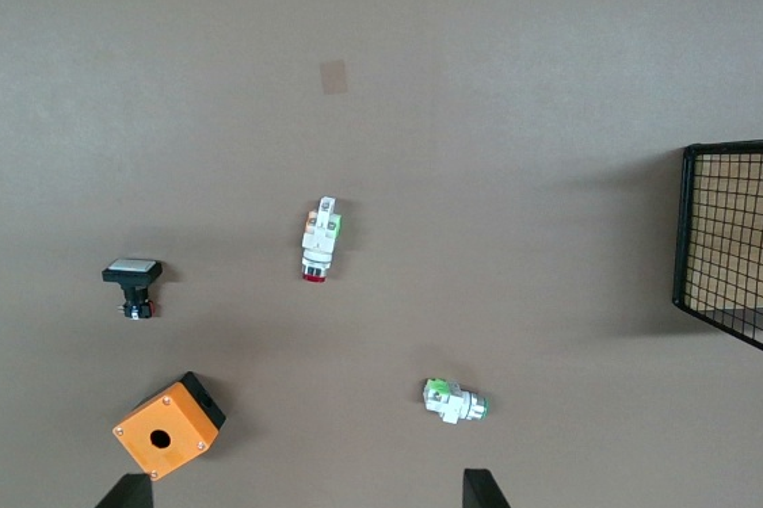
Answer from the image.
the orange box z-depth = 20.8 inches
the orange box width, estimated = 3.8 inches
